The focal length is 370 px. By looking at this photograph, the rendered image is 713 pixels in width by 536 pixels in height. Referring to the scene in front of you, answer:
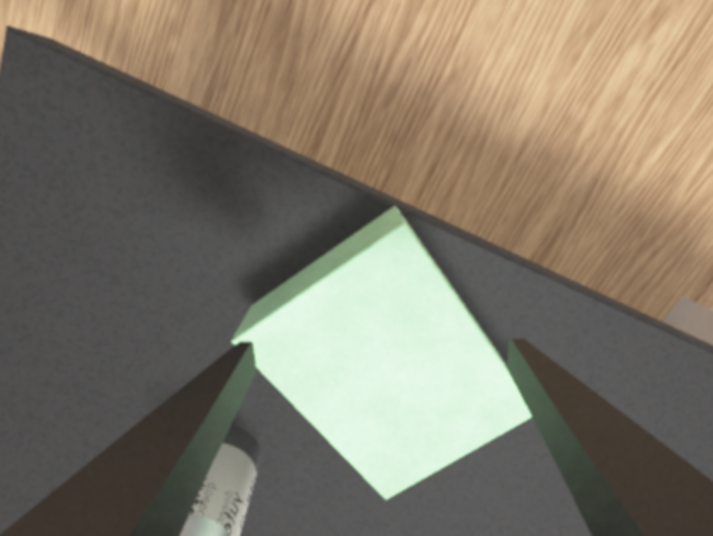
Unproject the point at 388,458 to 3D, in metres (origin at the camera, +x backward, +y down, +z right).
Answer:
(-0.215, 0.107, 0.019)

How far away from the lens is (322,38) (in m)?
0.760

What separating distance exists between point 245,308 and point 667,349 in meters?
0.272

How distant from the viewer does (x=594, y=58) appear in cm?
77.3

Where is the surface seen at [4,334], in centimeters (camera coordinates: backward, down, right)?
(-22.8, 3.8, -20.5)

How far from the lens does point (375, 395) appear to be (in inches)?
7.85

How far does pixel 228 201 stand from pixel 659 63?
104.2 cm

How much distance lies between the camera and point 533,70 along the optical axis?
2.567 ft

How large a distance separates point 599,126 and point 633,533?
0.997 m

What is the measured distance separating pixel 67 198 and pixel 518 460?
32.8 centimetres

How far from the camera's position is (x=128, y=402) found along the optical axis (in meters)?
0.247

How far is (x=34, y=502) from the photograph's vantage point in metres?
0.276

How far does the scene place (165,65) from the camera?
78.0 cm

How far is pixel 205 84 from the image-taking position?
79.3 cm
